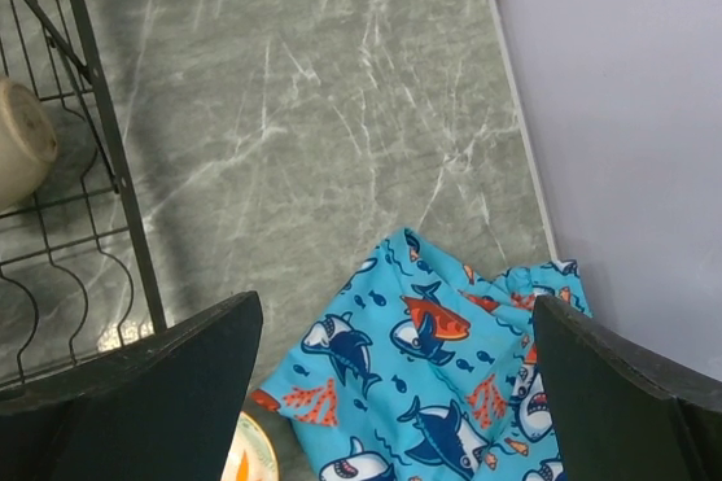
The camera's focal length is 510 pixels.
(1) The beige bowl at [20, 131]: still ahead of the fingertips after they advance 9 cm in the direction they face? True or false?
Solution: true
(2) Could you work out how far sideways the hand has to go to line up with the beige bowl at [20, 131], in centimeters?
Solution: 26.5 cm left
